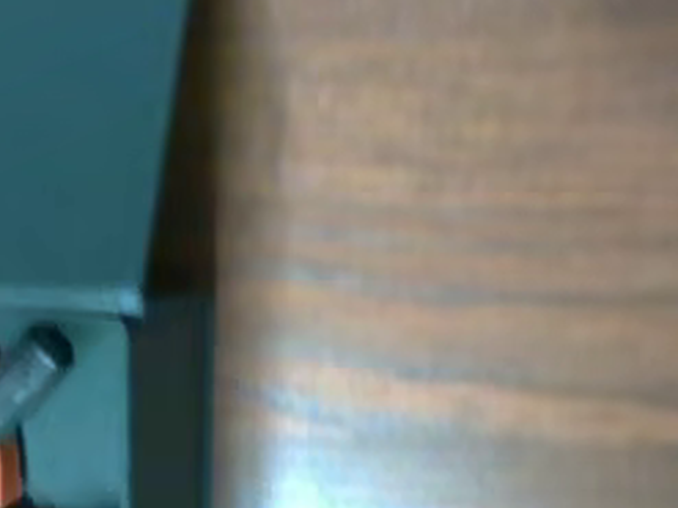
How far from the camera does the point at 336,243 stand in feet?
0.963

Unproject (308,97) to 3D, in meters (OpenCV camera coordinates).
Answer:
(-0.010, -0.050, 0.294)

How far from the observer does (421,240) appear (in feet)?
0.955

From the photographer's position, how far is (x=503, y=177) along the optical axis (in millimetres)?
289

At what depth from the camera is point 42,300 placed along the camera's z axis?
0.216 m

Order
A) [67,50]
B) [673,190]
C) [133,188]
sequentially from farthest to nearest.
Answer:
[673,190], [67,50], [133,188]

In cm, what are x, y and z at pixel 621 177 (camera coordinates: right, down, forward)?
(8.8, -2.4, 28.5)

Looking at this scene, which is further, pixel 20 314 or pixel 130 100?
pixel 20 314

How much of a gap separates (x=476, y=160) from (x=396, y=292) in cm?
4.9

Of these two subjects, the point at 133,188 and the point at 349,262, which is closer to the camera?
the point at 133,188

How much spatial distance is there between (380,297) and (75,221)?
4.22 inches

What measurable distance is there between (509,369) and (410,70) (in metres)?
0.101

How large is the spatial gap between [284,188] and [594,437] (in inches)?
5.09

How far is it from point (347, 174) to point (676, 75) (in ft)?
0.348

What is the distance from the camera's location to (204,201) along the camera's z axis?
0.297 meters

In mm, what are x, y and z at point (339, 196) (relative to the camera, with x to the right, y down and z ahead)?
(0, -18, 293)

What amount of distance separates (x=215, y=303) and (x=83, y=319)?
0.150ft

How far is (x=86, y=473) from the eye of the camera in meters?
0.299

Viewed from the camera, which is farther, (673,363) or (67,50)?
(673,363)

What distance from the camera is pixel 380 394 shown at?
29.3 cm

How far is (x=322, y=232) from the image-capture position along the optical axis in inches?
11.57

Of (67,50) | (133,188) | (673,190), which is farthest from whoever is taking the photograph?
(673,190)

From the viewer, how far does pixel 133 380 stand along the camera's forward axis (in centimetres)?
21.8
